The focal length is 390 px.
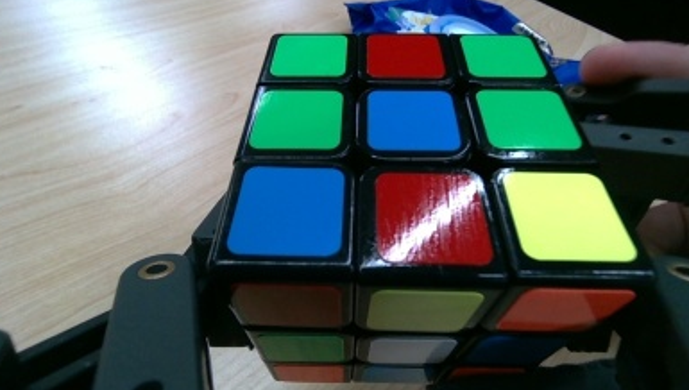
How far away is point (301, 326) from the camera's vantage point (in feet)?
0.241

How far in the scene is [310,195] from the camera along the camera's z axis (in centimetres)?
6.7

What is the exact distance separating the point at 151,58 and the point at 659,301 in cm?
32.5

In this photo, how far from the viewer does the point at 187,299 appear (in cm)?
6.7

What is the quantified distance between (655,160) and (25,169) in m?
0.281

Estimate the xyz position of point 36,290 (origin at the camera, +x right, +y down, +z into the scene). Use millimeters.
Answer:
(-134, 42, 171)

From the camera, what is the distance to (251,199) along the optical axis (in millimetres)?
67

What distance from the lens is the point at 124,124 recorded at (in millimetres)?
243

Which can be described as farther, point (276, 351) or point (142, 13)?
point (142, 13)

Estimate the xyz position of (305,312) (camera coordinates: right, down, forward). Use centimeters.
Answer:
(-0.7, 2.1, 6.8)

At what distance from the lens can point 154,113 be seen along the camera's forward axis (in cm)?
25.2

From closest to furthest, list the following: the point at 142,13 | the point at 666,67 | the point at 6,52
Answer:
the point at 666,67
the point at 6,52
the point at 142,13

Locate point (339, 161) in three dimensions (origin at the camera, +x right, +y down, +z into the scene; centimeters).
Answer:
(-0.1, -0.6, 7.1)

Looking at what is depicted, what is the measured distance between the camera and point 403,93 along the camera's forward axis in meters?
0.081

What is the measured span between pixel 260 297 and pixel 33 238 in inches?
7.18

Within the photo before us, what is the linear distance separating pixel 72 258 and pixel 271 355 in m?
0.145

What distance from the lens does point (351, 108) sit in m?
0.079

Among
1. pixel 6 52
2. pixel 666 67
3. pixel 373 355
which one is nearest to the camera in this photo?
pixel 373 355

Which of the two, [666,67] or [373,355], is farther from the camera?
[666,67]

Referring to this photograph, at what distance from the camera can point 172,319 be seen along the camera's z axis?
6.3 centimetres

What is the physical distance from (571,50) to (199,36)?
13.56 inches

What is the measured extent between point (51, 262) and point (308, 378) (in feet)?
0.487
